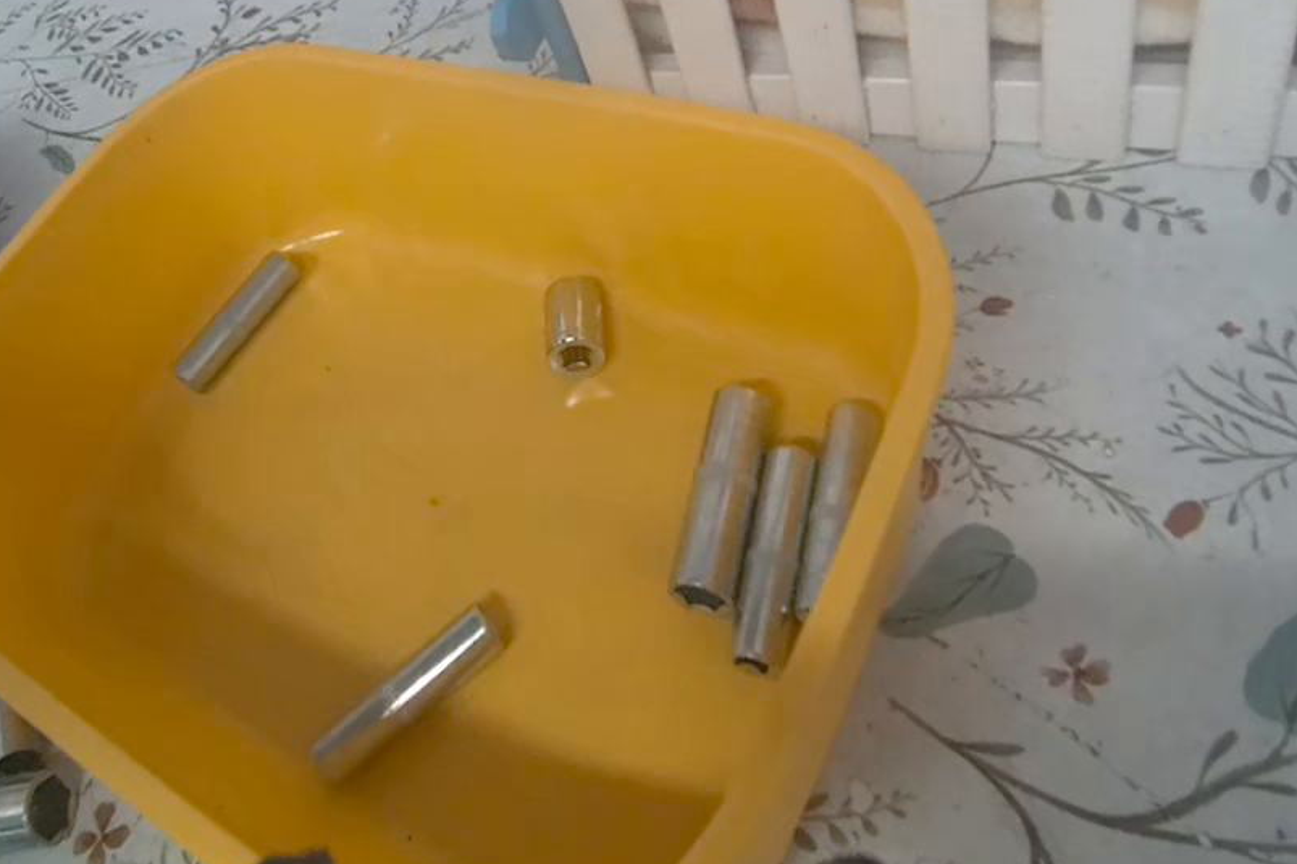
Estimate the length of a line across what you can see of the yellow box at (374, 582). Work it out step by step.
True span ≈ 16.7 cm
Endpoints: (178, 837), (736, 115)
Span in the image = √((736 − 178)² + (837 − 115)²) = 912 px
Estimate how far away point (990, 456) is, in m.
0.24
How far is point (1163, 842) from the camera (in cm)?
19.0
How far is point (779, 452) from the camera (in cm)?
24.6
